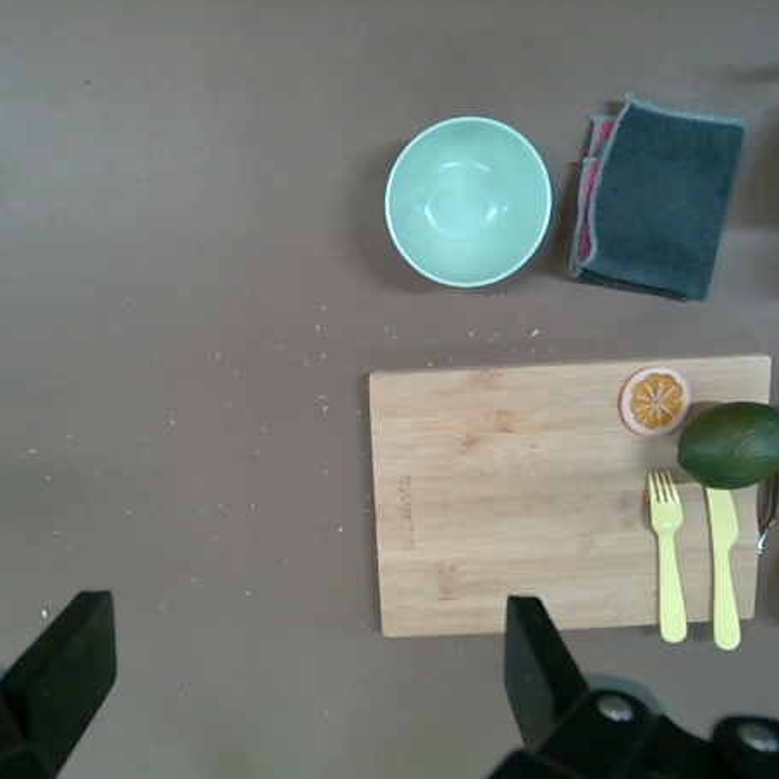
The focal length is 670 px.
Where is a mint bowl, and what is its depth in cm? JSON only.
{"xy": [468, 184], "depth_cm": 51.4}
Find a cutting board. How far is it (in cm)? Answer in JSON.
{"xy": [511, 470], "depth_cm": 55.9}
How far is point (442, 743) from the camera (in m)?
0.624
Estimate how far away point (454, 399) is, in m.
0.549
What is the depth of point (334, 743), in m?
0.626
